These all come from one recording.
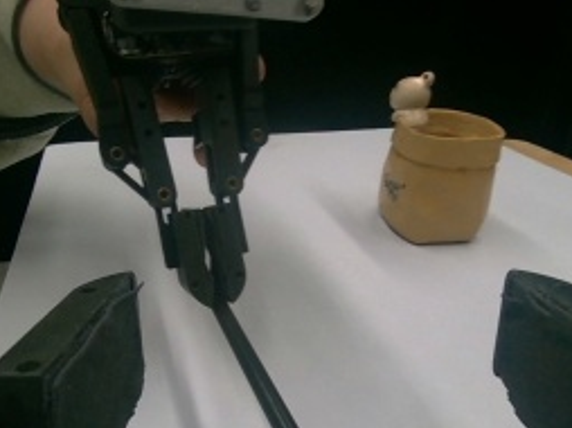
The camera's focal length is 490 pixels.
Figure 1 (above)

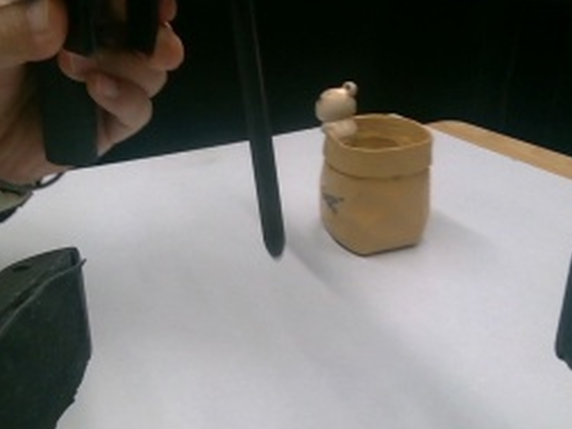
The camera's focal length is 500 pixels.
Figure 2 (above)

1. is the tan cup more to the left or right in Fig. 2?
right
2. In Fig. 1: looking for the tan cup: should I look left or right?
right
